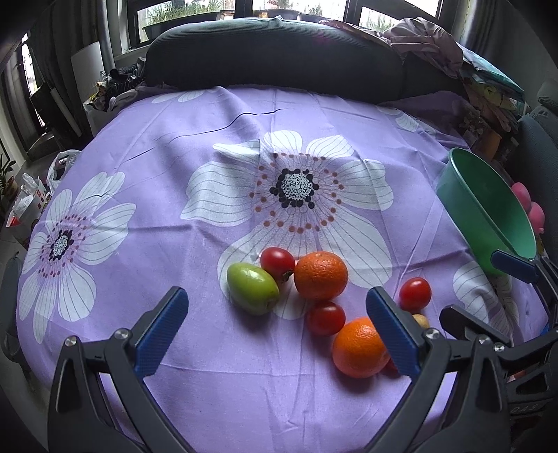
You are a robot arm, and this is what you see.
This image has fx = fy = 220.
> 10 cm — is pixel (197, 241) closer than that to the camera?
nope
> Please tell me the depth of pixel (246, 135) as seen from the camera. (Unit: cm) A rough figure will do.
About 28 cm from the camera.
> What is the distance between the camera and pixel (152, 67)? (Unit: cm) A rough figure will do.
Roughly 40 cm.
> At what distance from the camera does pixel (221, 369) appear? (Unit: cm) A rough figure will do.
Approximately 11 cm.
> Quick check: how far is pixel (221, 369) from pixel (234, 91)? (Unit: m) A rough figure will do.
Roughly 0.51 m.
